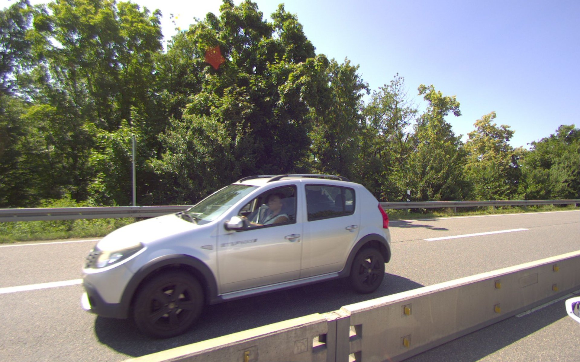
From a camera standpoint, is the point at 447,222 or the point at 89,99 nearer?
the point at 447,222

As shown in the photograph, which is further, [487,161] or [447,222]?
[487,161]

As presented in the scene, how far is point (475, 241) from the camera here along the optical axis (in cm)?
800

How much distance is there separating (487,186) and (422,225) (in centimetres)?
2746

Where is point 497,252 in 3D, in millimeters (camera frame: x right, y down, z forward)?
(4649, 1506, 6737)

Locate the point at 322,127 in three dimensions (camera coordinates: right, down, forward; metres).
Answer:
(2.58, -4.56, 25.17)

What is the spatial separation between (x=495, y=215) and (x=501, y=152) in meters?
17.9

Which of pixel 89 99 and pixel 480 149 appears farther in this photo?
pixel 480 149

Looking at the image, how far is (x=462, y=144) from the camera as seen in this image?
109ft

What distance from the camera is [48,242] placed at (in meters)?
6.95

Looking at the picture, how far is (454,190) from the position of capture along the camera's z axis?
2107 cm

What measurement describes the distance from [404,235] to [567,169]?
37226mm

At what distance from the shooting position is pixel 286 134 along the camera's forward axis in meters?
16.6

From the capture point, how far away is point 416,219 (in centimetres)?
463

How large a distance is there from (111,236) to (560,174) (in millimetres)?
37828

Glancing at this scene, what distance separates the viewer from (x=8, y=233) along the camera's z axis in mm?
8427

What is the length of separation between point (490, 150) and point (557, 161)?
8.96 m

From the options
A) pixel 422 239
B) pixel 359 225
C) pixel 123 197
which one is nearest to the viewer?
pixel 359 225

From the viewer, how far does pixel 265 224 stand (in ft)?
12.1

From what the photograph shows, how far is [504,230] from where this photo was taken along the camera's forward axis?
10150mm

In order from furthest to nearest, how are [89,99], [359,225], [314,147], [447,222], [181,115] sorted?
[314,147] → [89,99] → [181,115] → [447,222] → [359,225]

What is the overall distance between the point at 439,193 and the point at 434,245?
1468 cm

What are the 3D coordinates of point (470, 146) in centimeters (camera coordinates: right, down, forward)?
(1886, -373, 3151)
